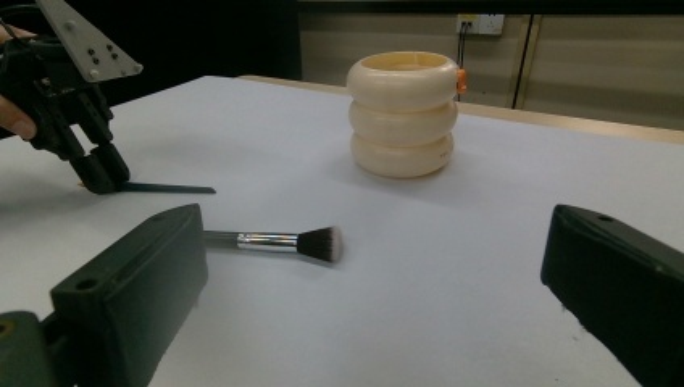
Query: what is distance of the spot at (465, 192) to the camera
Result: 30.6 cm
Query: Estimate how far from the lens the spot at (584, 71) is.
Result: 127.2 cm
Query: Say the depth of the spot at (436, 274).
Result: 22.8 cm
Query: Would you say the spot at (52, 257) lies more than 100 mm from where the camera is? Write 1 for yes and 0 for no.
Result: 1
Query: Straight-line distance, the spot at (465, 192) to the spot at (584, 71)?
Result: 131.8 cm
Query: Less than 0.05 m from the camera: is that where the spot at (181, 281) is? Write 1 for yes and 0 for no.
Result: 0
